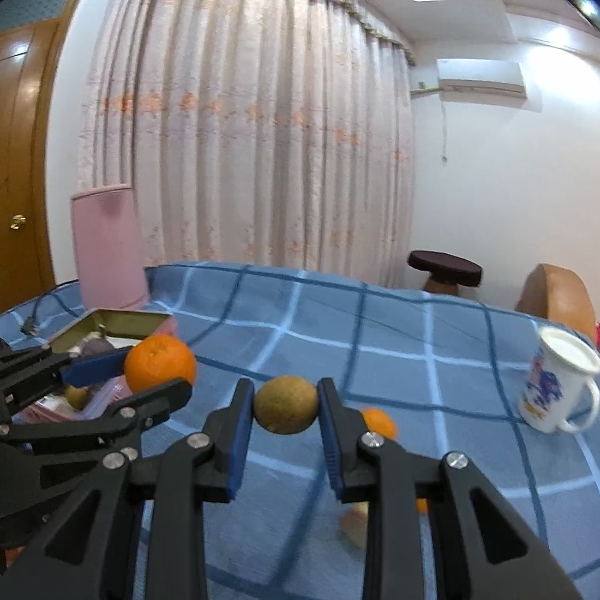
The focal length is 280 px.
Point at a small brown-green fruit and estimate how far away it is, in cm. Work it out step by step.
Position in the image: (287, 403)
Edges: (286, 375), (286, 434)
Span in the image = 434 - 375 = 59 px
Physical span ≈ 2.3 cm
Distance from the camera = focal length × physical span / span in the image = 280 × 2.3 / 59 = 10.9 cm
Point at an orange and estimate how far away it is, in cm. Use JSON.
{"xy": [161, 359], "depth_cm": 15.2}
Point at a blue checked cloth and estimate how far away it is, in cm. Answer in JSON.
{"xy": [443, 363], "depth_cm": 32.9}
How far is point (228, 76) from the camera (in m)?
0.963
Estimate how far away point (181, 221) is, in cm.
109.3
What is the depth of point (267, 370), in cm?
32.0
